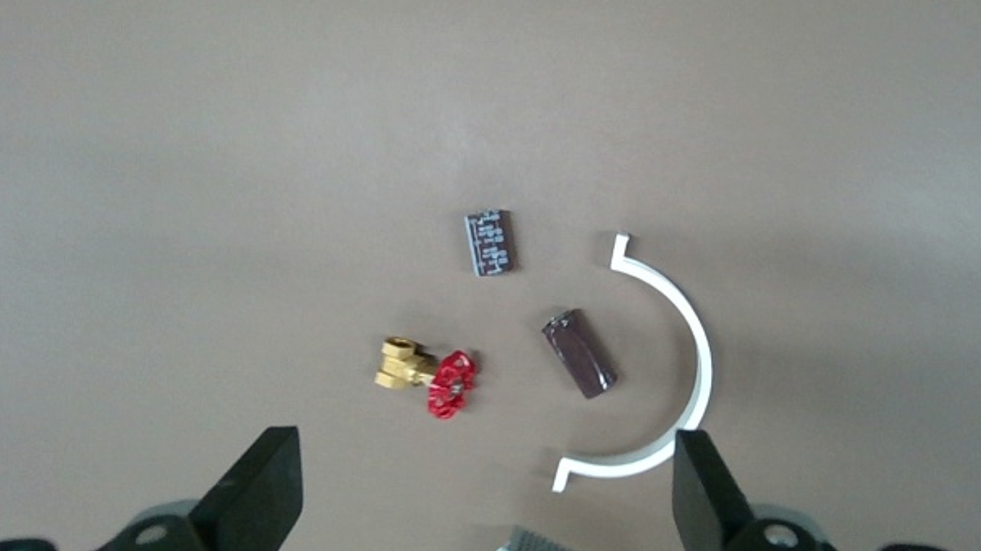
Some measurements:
The remaining forward travel before the fingers are even with the dark brown cylinder seen at (579,357) is 29.0cm.
The fingertips would come level with the white curved bracket seen at (705,376) after a forward move of 28.4cm.
For the fingers to point right at the small dark chip-like block seen at (489,242), the wrist-cam view says move up.
The straight-line distance between the gripper tips and the red-handled brass valve seen at (425,375) is 32.6cm.
The forward offset of the small dark chip-like block seen at (489,242) from the gripper's fingertips along the tool axis is 30.6cm.
For alignment with the white curved bracket seen at (705,376), the direction of travel is right.
